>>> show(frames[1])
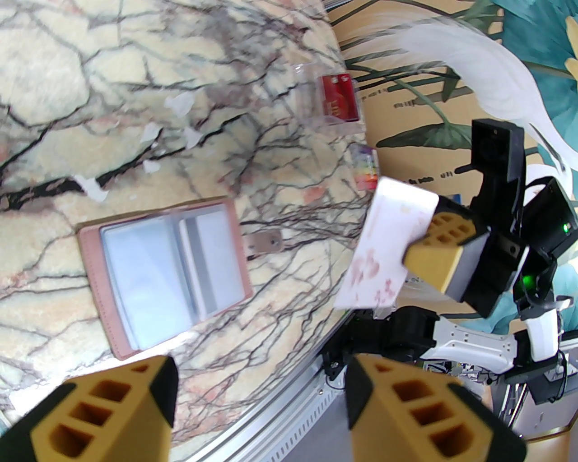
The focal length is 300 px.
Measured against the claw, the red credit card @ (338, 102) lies right.
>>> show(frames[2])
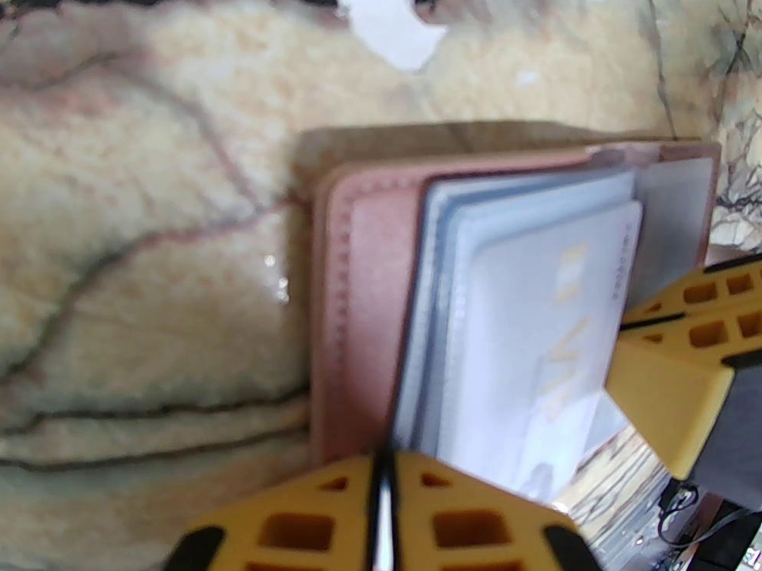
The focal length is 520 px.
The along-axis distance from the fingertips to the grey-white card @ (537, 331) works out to 1 cm.
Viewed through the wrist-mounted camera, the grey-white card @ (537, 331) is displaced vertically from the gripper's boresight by 2 cm up.
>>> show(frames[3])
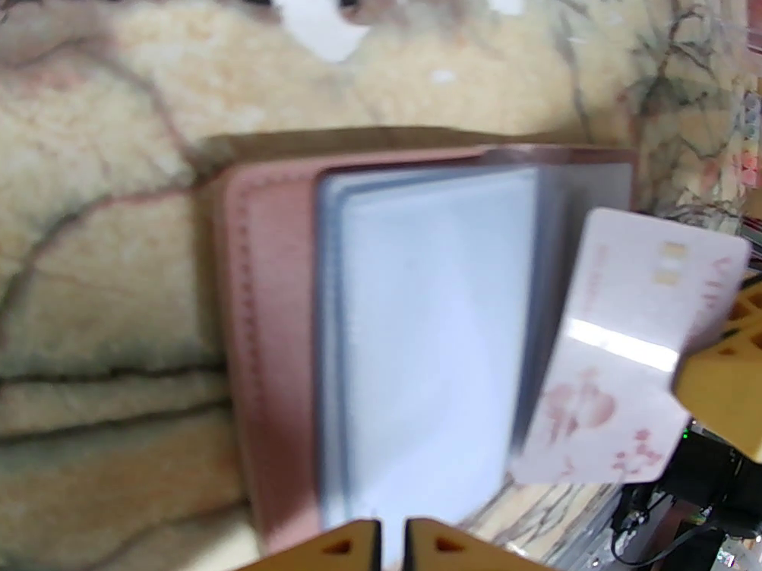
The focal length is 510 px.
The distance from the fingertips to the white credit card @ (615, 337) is 8 cm.
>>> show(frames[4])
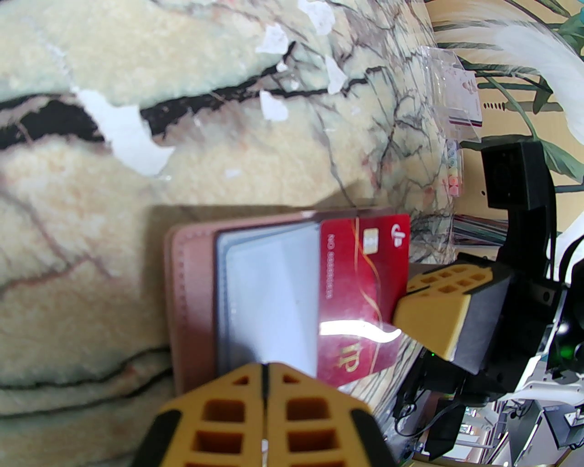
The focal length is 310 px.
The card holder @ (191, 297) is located 3 cm from the end effector's fingertips.
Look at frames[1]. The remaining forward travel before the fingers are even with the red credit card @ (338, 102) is 41 cm.
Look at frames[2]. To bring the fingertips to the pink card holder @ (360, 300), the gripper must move 0 cm to the right, 4 cm up and 0 cm forward.
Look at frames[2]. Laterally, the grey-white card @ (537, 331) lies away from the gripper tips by 3 cm to the right.
